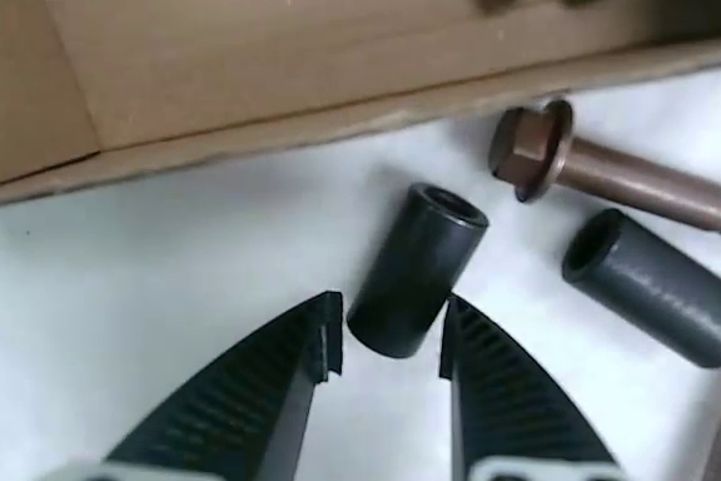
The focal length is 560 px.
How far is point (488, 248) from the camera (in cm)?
12.7
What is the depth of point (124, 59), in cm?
12.3
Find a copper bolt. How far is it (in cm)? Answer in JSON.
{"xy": [617, 177], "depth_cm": 10.8}
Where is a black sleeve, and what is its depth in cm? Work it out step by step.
Position in the image: (416, 268)
Edges: (376, 352), (455, 194)
Size in pixels = √((455 − 376)² + (352 − 194)²) = 177 px
True size ≈ 3.9 cm
Distance from the camera = focal length × true size ÷ size in pixels = 560 × 3.9 ÷ 177 = 12.3 cm
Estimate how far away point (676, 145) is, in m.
0.12
